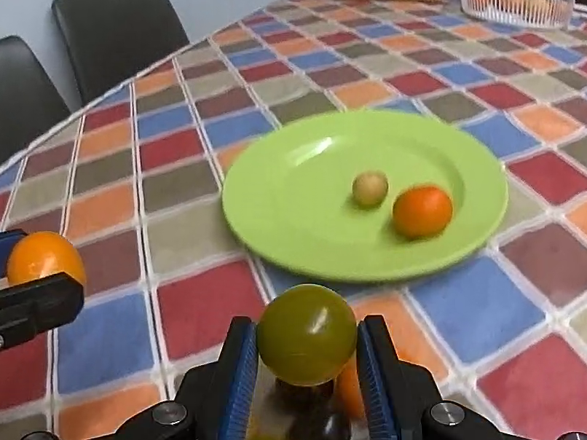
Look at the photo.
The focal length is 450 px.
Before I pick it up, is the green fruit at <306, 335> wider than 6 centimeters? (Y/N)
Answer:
N
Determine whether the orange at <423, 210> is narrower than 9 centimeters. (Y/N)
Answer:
Y
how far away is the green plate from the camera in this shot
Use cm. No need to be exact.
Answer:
35
